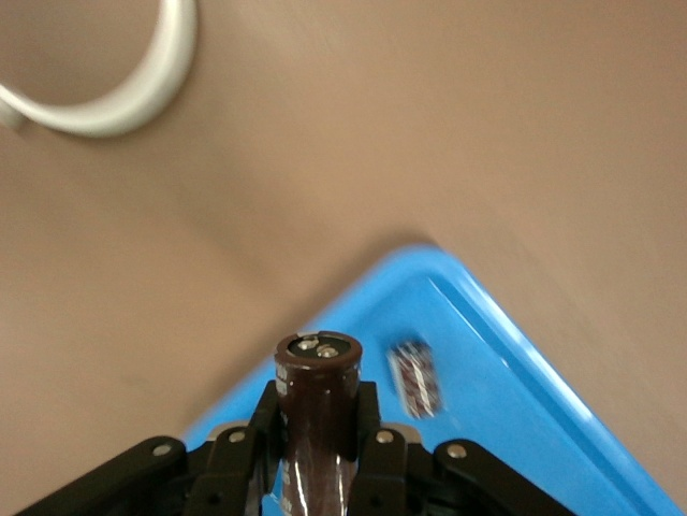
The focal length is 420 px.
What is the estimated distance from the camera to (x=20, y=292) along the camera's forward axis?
336 millimetres

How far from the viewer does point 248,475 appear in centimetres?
9.6

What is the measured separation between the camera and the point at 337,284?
0.311 metres

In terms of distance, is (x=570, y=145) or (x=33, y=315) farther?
(x=33, y=315)

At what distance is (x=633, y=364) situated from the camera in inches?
11.84

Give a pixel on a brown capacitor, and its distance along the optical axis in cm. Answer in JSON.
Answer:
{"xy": [317, 414], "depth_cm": 13.1}

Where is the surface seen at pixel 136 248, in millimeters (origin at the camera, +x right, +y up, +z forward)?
(-163, 11, 320)

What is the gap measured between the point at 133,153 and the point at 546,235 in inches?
12.04

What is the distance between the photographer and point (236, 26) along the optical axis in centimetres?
28.5

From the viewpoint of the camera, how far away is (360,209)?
299 mm

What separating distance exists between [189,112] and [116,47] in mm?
69

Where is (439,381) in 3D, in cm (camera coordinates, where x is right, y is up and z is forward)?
(7.0, -9.0, 31.4)

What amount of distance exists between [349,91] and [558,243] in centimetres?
18.0

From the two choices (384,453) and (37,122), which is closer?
(384,453)

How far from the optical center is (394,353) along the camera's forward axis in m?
0.298

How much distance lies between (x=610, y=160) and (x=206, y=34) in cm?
29.0

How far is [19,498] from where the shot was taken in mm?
372
